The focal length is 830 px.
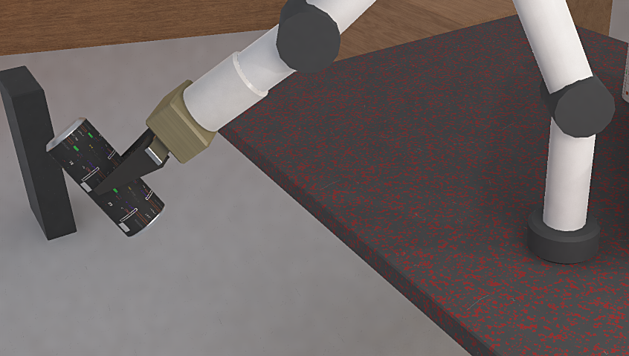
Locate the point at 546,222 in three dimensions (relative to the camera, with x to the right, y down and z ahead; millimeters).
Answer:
(253, 49, 902)

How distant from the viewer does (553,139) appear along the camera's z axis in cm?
85.3

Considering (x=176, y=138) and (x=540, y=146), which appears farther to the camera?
(x=540, y=146)

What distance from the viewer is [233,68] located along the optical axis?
2.580ft

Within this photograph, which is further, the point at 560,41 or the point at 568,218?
the point at 568,218

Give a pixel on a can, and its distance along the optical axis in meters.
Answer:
(94, 166), 0.855 meters

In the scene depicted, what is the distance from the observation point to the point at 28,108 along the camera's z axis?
226.7 centimetres

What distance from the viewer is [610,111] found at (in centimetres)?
81.1

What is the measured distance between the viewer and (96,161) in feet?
2.81

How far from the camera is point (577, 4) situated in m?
2.37

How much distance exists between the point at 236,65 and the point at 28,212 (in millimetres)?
2019

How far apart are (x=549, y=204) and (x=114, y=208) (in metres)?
0.46

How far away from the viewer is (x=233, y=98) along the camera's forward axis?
2.607 feet

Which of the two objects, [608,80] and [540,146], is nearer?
[540,146]

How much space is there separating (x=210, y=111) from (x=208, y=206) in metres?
1.80

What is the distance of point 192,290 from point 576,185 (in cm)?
148.6

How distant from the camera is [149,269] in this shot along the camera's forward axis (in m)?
2.29

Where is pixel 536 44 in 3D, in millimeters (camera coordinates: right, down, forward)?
(214, -129, 797)
